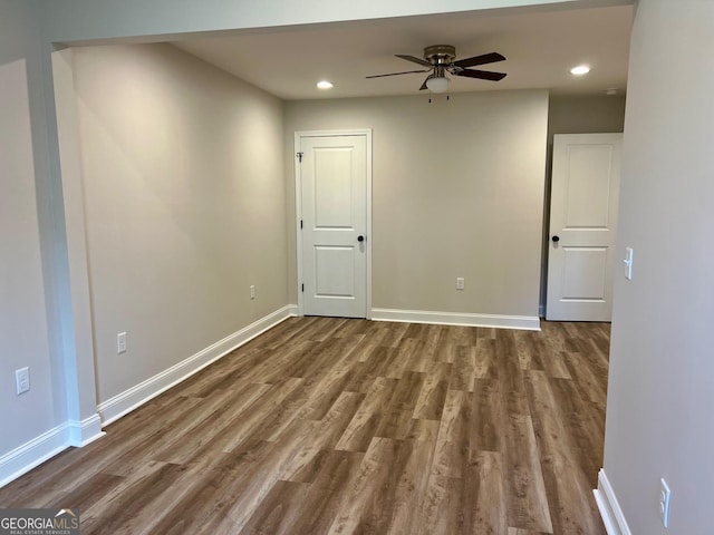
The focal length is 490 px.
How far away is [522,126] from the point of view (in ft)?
16.4

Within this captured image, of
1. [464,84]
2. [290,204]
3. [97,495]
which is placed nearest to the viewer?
[97,495]

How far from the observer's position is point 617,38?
10.8 feet

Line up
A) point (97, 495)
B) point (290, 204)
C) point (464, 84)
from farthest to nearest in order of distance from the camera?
point (290, 204) > point (464, 84) > point (97, 495)

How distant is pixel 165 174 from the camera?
352 centimetres

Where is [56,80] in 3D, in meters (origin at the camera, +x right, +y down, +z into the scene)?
(-1.56, -0.97, 2.53)

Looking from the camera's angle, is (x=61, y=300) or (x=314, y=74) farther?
(x=314, y=74)

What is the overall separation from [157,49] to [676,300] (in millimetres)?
3418

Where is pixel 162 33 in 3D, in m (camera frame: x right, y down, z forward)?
(-0.96, -1.16, 2.41)

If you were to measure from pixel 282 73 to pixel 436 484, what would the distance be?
3482 millimetres

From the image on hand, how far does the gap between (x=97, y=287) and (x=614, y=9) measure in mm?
3421

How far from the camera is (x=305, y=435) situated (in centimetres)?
287

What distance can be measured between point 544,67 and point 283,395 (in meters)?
3.38

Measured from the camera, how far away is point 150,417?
10.2ft

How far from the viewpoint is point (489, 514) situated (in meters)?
2.13

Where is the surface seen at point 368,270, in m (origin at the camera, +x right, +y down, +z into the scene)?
(0.13, 0.03, 5.60)

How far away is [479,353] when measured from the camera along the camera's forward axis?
4.38 m

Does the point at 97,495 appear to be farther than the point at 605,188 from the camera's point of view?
No

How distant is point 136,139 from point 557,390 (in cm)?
340

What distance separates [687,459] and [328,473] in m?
1.64

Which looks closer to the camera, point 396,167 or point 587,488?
point 587,488

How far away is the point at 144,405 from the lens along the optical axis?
329 centimetres

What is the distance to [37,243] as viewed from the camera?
99.8 inches
